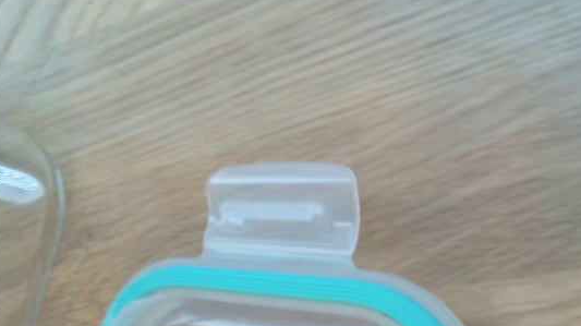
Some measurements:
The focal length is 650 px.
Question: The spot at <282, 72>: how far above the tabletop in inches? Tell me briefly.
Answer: It's 0.0 inches up.

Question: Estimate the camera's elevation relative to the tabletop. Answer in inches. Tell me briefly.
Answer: It's 6.6 inches up.

